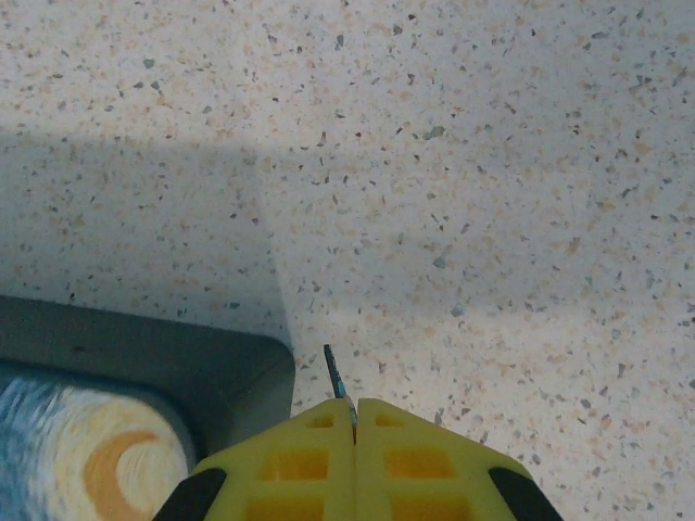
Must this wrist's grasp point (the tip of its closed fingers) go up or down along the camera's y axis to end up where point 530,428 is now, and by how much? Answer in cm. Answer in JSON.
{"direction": "down", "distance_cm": 2.0}

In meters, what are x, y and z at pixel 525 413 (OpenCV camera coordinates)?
(0.058, 0.049, 0.140)

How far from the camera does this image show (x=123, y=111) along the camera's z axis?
159 mm

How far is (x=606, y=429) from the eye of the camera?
0.449 ft

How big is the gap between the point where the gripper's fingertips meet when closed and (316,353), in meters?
0.057

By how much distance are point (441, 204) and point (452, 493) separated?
0.101 m

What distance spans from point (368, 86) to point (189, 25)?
0.234ft

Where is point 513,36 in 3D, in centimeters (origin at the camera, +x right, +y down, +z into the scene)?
(5.5, -7.7, 14.2)

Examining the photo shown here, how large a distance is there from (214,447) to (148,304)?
0.286ft

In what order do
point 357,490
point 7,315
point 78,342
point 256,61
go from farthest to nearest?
1. point 256,61
2. point 7,315
3. point 78,342
4. point 357,490

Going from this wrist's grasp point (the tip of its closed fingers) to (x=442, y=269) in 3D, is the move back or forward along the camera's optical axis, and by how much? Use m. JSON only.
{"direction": "forward", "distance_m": 0.051}

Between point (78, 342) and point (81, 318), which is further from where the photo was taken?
point (81, 318)

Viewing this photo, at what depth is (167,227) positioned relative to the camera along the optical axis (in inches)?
6.14

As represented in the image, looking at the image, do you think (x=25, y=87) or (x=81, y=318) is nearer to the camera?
(x=81, y=318)

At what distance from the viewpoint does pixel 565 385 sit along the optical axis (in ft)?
0.455

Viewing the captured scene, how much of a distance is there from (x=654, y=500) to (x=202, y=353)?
0.148 m

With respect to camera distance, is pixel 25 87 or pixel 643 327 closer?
pixel 643 327

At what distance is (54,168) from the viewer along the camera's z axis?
6.37 inches

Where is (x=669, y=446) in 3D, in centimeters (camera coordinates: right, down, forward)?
(10.2, 5.8, 13.5)

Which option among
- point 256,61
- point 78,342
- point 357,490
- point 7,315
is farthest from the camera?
point 256,61

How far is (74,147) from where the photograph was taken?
0.528 ft

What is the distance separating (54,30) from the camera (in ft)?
0.532

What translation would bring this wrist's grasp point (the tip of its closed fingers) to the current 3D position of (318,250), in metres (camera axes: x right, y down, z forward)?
(-0.012, -0.040, 0.056)

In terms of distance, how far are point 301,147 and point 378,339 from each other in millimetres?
72

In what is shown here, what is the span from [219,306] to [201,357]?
4.3cm

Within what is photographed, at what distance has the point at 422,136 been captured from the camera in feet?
0.476

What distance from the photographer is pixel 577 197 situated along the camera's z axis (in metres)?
0.139
